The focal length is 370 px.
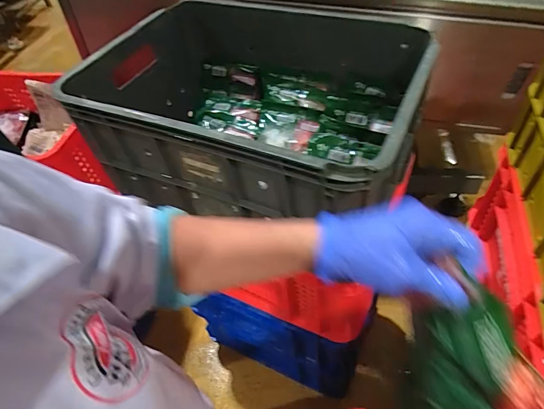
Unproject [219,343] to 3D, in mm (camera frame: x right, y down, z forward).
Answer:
(-187, 498, 1326)

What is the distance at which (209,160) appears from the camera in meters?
0.506

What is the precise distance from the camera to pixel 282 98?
74.3 cm

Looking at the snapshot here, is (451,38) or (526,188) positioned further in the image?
(451,38)

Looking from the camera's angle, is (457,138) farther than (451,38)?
Yes

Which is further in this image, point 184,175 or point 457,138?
point 457,138

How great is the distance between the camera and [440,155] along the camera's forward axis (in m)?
1.641

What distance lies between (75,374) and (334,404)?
1.113 m

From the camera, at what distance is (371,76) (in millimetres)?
657

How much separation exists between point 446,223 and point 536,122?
1.567 ft

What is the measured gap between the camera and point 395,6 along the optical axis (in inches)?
31.53

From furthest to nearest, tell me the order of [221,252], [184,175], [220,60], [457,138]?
[457,138] > [220,60] > [184,175] > [221,252]

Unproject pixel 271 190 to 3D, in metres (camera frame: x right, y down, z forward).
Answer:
(0.000, -0.019, 0.505)

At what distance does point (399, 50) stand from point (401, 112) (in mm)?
242

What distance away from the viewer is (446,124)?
1007mm

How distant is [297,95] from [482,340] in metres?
0.591

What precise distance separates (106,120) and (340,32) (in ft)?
1.335

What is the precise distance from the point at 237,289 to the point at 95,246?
0.568m

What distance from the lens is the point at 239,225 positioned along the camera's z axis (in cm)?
32.4

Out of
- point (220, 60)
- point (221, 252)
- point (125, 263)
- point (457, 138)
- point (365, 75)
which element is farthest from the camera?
point (457, 138)

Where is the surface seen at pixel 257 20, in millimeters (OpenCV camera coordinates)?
(-28, -354, 712)

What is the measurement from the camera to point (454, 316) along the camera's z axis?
25.1 cm

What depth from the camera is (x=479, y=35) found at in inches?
31.86
